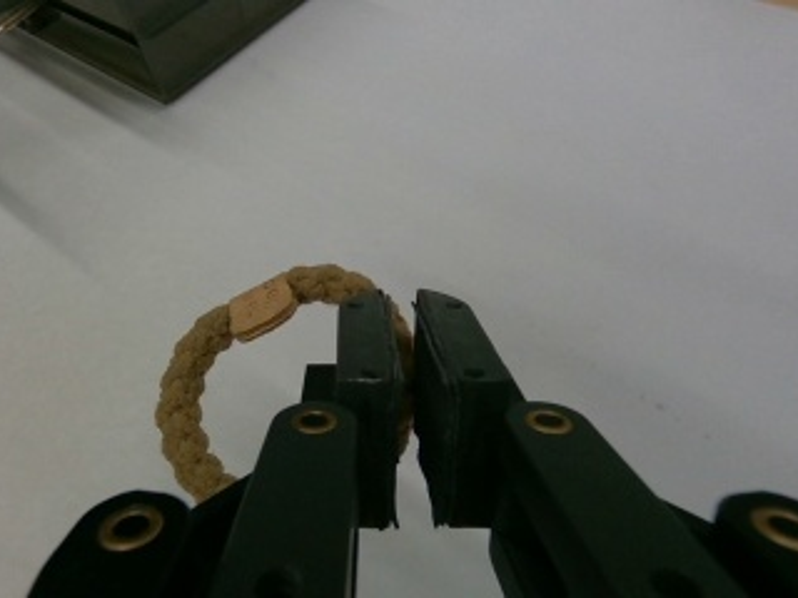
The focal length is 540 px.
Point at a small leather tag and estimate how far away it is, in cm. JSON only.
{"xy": [263, 305], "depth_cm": 9.9}
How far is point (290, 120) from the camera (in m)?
0.27
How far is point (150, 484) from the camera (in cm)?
17.4
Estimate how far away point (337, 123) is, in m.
0.26
